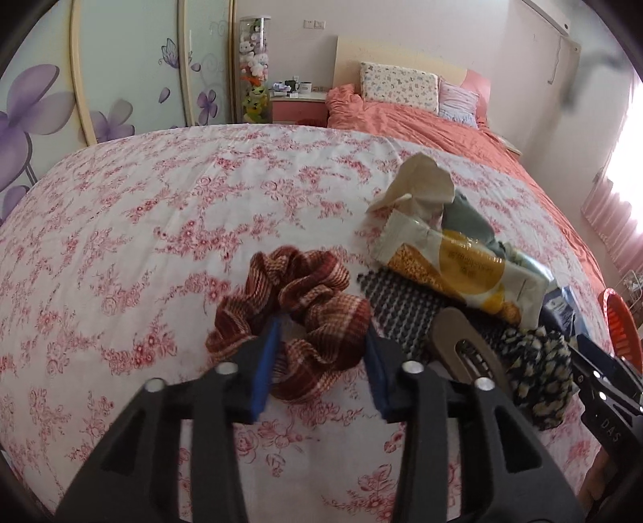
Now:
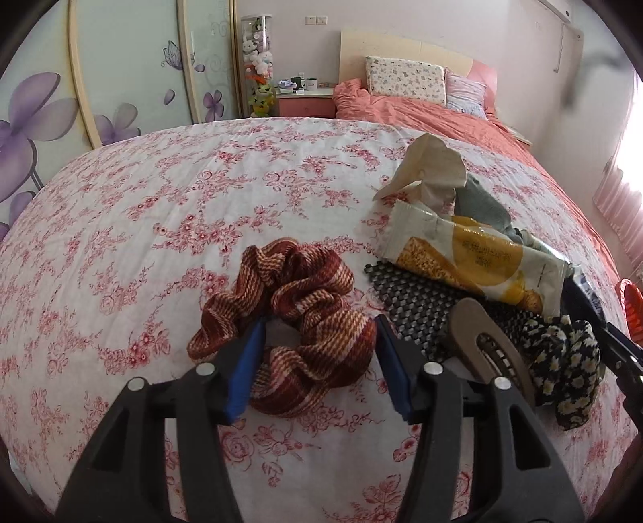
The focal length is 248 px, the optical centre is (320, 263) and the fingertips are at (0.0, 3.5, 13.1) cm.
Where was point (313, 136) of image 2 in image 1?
[308, 145]
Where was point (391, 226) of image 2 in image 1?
[385, 233]
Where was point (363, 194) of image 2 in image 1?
[356, 206]
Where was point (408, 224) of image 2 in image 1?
[401, 232]
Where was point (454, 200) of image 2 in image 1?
[442, 215]
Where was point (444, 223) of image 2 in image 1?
[434, 234]
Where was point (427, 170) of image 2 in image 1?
[417, 186]
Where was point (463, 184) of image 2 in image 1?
[451, 200]
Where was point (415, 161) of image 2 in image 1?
[407, 178]
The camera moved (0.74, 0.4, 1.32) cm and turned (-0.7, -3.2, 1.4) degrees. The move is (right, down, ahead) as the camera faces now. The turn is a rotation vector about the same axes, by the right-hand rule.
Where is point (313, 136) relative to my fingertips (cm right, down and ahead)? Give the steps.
In image 1: (308, 145)
Lens distortion: small
With the camera's turn undone = (308, 145) rotated by (0.7, 3.2, -1.4) degrees = (319, 142)
Parallax in x = 319 - 313 = 6 px, too small to triangulate
Depth ≈ 30.4 cm
Right of the camera ≈ -0.9 cm
Down from the camera ≈ -17.1 cm
From the fingertips = (right, down, depth) - fingertips = (-0.9, -17.1, 30.4) - (0.0, 3.5, 13.1) = (-0.9, -20.6, 17.3) cm
Is that point where the fingertips would close? no
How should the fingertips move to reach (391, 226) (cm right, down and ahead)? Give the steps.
In image 1: (385, 233)
Lens distortion: small
With the camera's turn undone = (385, 233) rotated by (0.7, 3.2, -1.4) degrees = (399, 228)
Parallax in x = 399 - 391 = 8 px, too small to triangulate
Depth ≈ 15.5 cm
Right of the camera ≈ 4.6 cm
Down from the camera ≈ -2.4 cm
From the fingertips = (right, down, depth) - fingertips = (4.6, -2.4, 15.5) - (0.0, 3.5, 13.1) = (4.6, -5.9, 2.4) cm
Is that point where the fingertips would close? no
